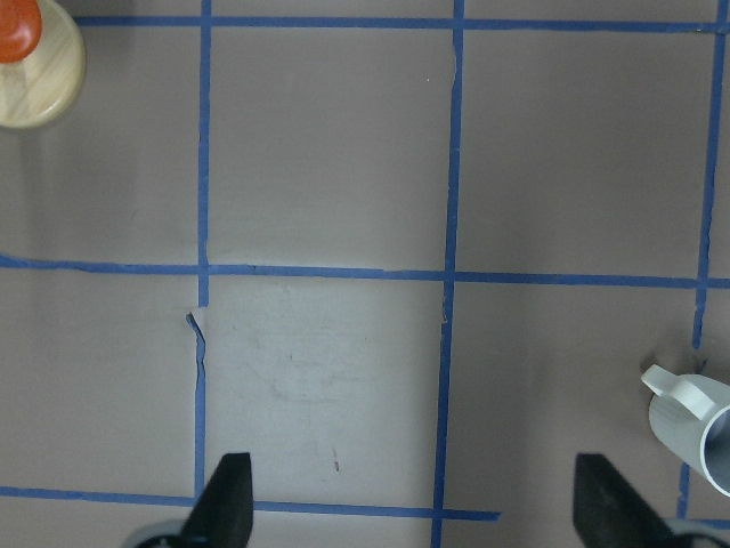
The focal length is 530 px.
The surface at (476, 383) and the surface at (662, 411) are 17.1cm apart.
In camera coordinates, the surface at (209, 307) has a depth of 51.8cm.
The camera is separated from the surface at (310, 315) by 51.6cm.
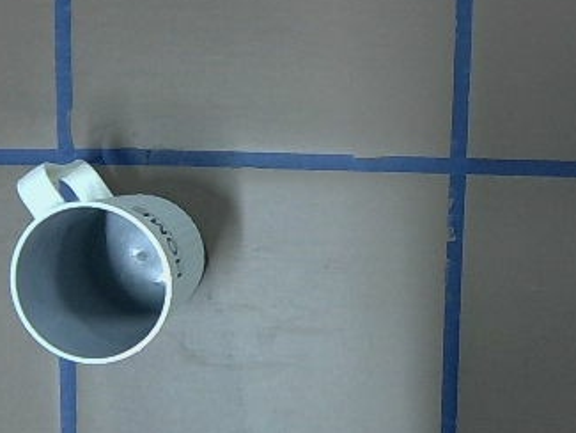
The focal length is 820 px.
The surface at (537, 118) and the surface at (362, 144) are 10.6cm apart.
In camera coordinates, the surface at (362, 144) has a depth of 49.6cm.
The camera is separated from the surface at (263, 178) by 50.4cm.
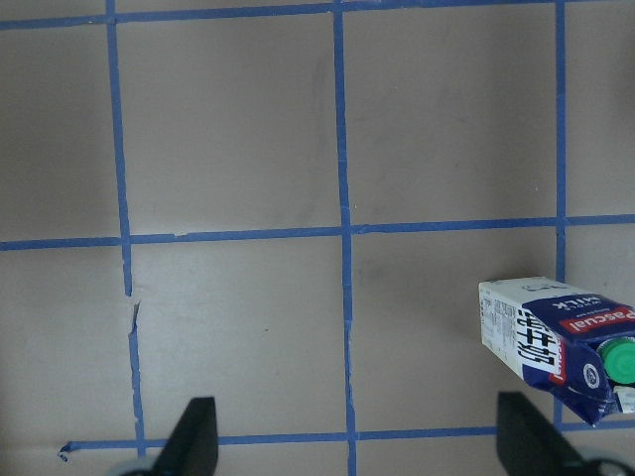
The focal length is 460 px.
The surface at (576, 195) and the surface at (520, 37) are 18.1cm apart.
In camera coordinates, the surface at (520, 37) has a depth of 48.8cm.
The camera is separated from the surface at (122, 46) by 49.2cm.
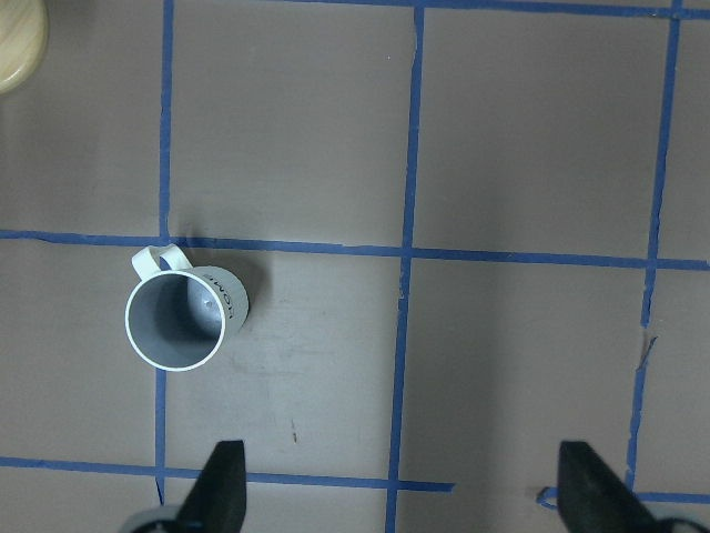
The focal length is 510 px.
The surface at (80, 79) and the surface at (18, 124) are 7.7cm apart.
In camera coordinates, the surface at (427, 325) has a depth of 51.2cm.
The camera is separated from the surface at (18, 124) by 50.0cm.
